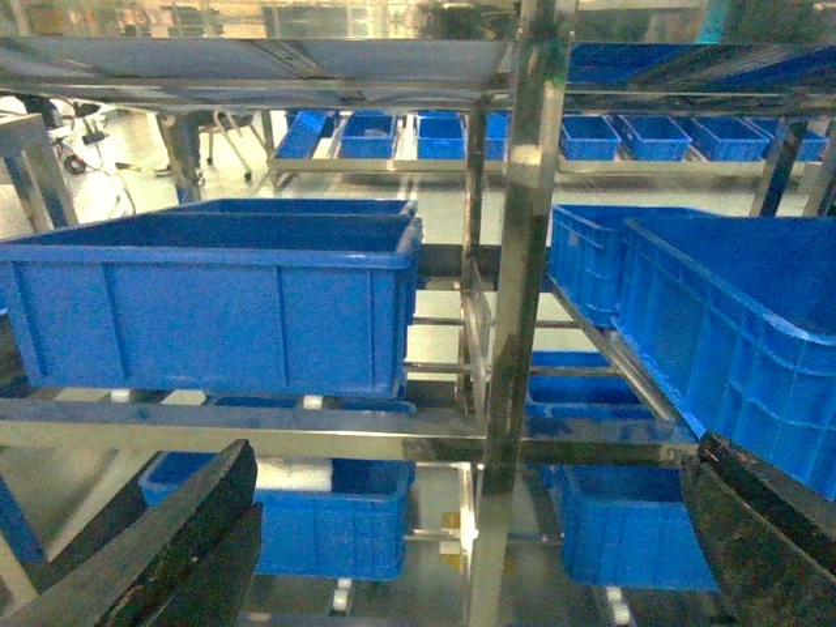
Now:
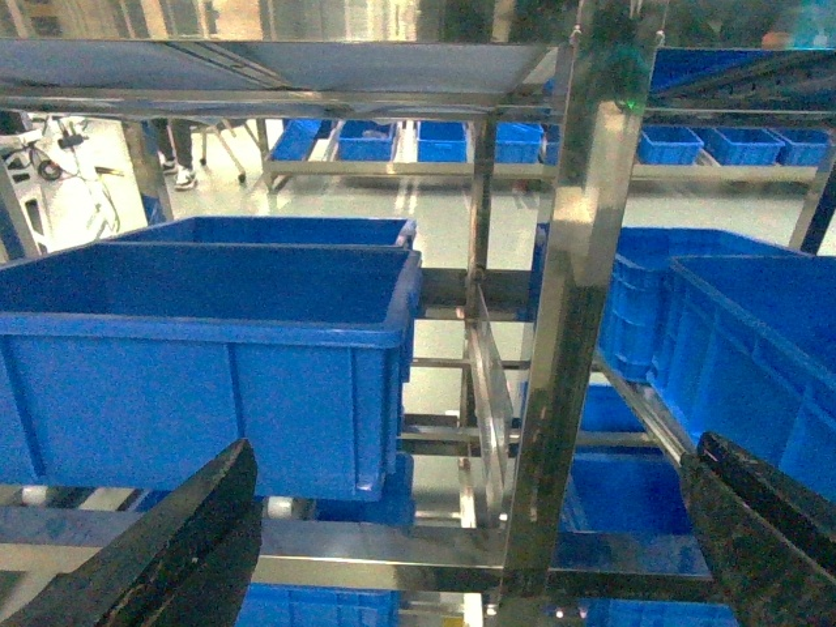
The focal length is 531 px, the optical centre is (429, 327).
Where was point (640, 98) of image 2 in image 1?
[562, 76]
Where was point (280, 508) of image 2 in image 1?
[312, 404]
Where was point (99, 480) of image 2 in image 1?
[171, 382]
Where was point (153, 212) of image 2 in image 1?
[183, 198]
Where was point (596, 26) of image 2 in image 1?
[531, 29]
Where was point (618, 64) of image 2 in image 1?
[547, 53]
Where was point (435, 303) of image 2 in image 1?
[435, 276]
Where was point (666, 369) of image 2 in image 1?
[624, 310]
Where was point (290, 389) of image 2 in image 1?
[323, 304]
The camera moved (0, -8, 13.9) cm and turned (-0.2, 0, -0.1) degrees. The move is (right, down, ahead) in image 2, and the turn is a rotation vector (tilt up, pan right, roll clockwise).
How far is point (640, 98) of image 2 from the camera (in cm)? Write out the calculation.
Match in image 1: (562, 76)
Lens distortion: small
With the camera's turn undone = (562, 76) rotated by (0.2, 0, 0.1) degrees = (563, 74)
Parallax in x = 563 − 640 = -77 px
Pixels from centre = 563 − 429 = 134 px
Depth = (focal length × move right − pixels from centre × move ahead) ÷ parallax = (531 × 0 − 134 × 13.9) ÷ (-77) = (0 − 1862.6) ÷ (-77) = -1862.6 ÷ (-77) = 24.2 cm
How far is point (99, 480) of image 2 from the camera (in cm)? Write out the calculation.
Match in image 1: (171, 382)
Lens distortion: small
With the camera's turn undone = (171, 382) rotated by (0.2, 0, 0.1) degrees = (171, 380)
Parallax in y = 380 − 480 = -100 px
Pixels from centre = 380 − 327 = 53 px
Depth = (focal length × move down − pixels from centre × move ahead) ÷ parallax = (531 × (-8) − 53 × 13.9) ÷ (-100) = (-4248 − 736.7) ÷ (-100) = -4984.7 ÷ (-100) = 49.8 cm
